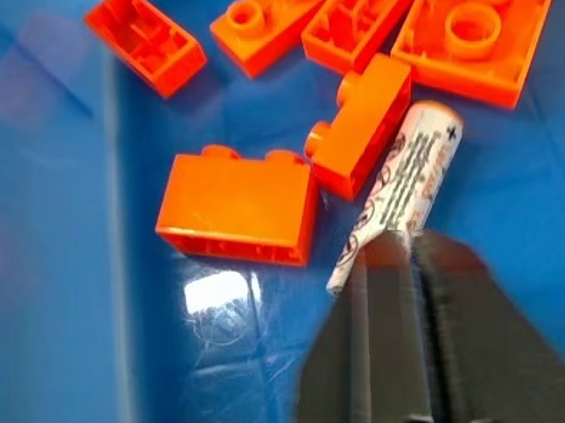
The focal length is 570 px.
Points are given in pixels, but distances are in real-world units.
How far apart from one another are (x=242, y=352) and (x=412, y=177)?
0.057m

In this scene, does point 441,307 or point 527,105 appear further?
point 527,105

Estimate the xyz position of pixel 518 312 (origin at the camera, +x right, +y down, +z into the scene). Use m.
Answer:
(0.030, 0.013, 0.069)

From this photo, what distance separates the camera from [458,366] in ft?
0.207

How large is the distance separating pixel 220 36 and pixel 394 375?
4.66 inches

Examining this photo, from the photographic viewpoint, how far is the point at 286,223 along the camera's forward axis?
0.129 m

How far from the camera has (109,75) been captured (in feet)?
0.540

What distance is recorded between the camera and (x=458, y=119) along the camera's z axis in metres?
0.136

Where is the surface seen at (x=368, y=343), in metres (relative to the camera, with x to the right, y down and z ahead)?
(0.010, 0.016, 0.067)

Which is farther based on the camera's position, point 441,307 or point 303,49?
point 303,49

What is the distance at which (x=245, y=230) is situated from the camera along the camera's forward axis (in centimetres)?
13.0

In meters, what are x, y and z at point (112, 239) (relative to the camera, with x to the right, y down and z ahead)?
(-0.043, 0.007, 0.146)

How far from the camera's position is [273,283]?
0.139m

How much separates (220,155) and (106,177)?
0.111ft

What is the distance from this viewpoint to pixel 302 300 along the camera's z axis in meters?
0.136

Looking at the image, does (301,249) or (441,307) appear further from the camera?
(301,249)

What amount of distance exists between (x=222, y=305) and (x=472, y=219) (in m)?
0.065

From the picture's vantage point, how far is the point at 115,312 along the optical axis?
0.457ft

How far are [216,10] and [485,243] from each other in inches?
4.02

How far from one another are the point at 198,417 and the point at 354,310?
0.073 meters

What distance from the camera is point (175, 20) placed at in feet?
0.554
